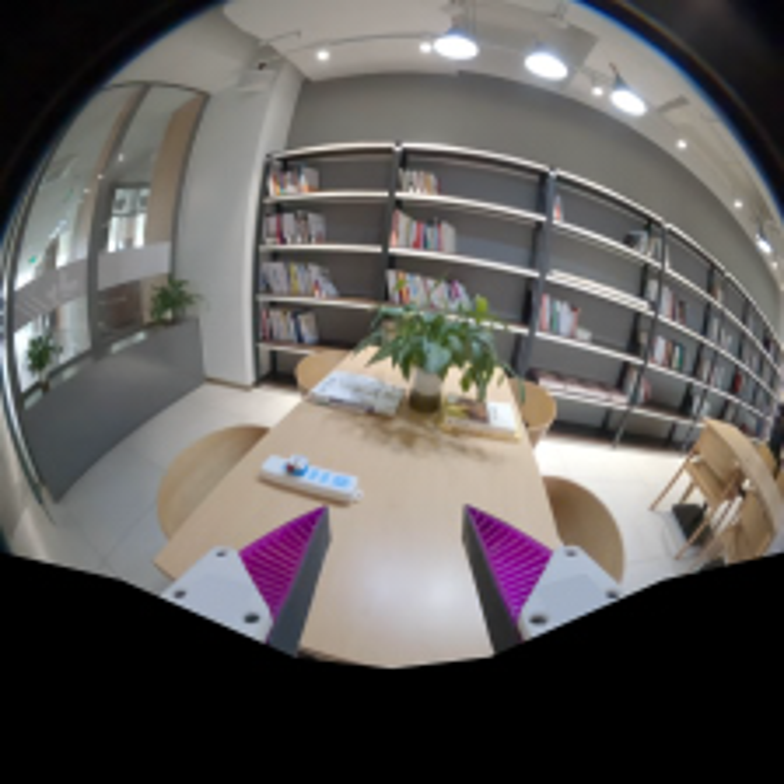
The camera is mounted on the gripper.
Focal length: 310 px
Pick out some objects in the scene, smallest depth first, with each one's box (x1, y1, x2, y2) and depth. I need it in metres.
1. white power strip: [262, 455, 364, 504]; 0.546 m
2. wooden chair: [542, 476, 623, 581]; 0.603 m
3. wooden chair: [158, 427, 270, 539]; 0.683 m
4. green potted plant: [354, 298, 514, 413]; 0.700 m
5. book: [441, 392, 522, 441]; 0.829 m
6. book: [308, 371, 406, 416]; 0.904 m
7. wooden chair: [514, 382, 556, 448]; 1.159 m
8. wooden chair: [294, 350, 346, 392]; 1.335 m
9. green potted plant: [150, 273, 200, 326]; 2.003 m

